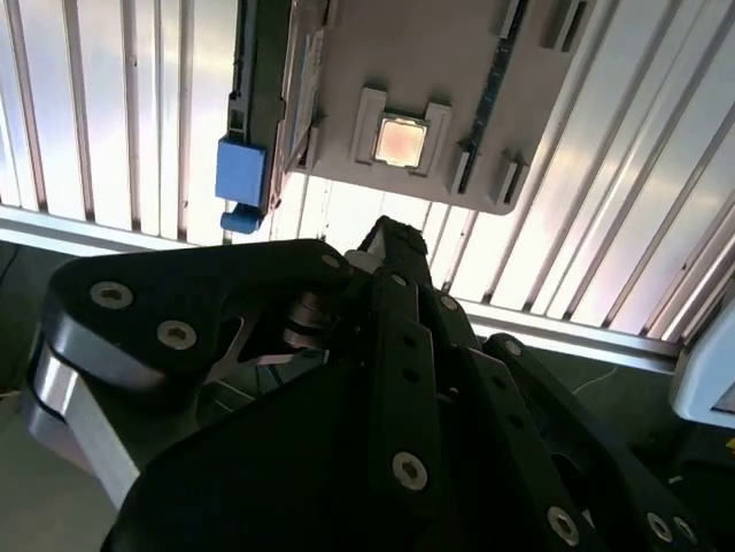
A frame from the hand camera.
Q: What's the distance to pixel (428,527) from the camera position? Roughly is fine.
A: Looks like 0.06 m.
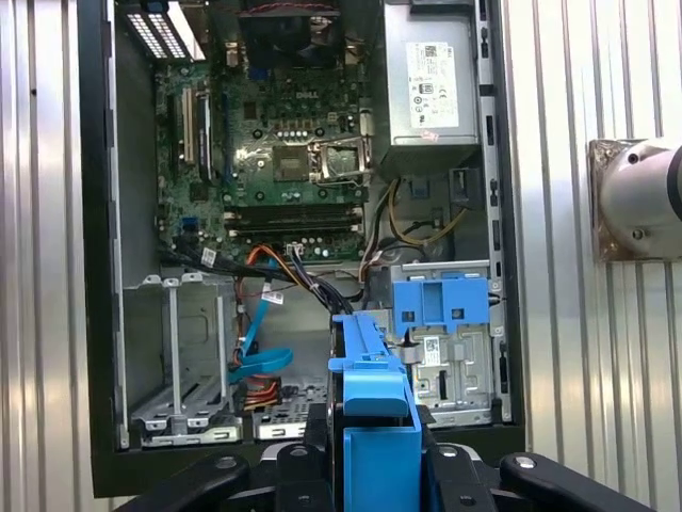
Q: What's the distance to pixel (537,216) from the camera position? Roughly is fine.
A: Looks like 0.54 m.
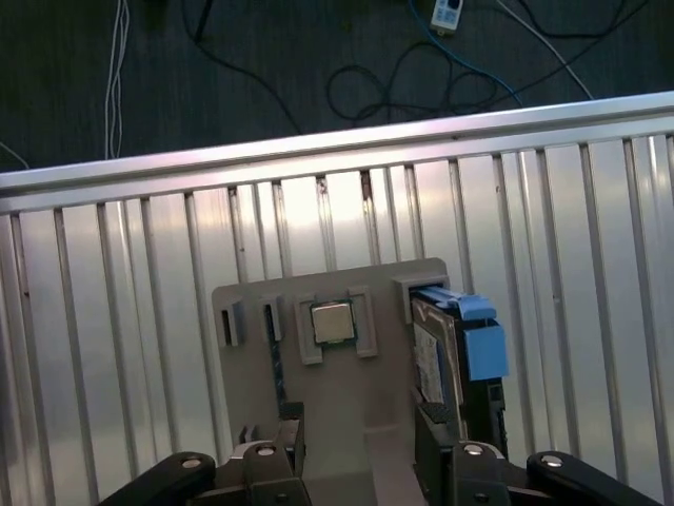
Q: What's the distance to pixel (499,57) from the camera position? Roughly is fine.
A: Looks like 1.22 m.
